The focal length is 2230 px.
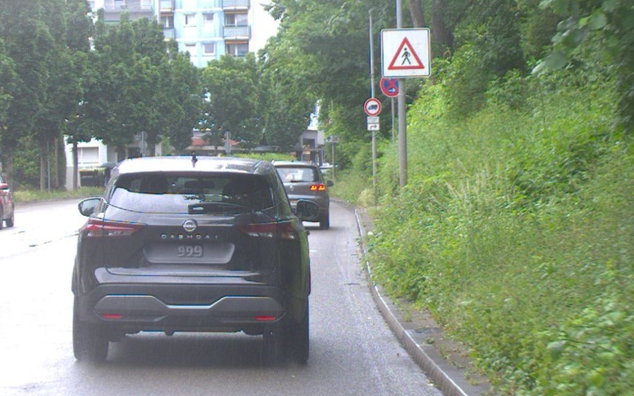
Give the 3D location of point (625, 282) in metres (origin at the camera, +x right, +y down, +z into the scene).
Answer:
(1.63, 0.44, 11.86)

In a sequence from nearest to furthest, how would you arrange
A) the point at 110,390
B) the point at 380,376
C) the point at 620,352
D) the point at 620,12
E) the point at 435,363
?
the point at 620,352 → the point at 620,12 → the point at 110,390 → the point at 380,376 → the point at 435,363

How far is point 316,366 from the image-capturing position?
52.8 feet

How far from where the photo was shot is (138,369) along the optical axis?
1676 centimetres

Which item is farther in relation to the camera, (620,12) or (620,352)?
(620,12)

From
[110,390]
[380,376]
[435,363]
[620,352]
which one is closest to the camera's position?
[620,352]

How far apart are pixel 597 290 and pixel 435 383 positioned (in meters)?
3.46

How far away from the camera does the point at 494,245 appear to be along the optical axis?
67.6 ft

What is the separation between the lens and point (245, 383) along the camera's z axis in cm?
1591

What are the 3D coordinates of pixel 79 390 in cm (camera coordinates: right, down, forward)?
(-161, 130, 1511)

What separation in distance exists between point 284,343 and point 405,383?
36.3 inches

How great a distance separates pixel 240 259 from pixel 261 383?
893mm

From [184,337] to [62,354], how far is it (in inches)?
80.8

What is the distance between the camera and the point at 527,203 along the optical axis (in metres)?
23.5

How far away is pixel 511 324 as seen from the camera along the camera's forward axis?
1534 cm

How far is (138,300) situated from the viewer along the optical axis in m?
16.0

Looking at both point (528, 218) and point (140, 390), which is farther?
point (528, 218)

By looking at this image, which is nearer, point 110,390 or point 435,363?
point 110,390

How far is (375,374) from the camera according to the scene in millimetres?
16379

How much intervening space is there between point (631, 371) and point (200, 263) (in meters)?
7.41

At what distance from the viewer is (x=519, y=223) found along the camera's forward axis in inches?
810

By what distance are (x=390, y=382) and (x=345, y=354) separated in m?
2.38

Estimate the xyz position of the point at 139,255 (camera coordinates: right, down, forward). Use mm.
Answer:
(-1276, 415, 16023)
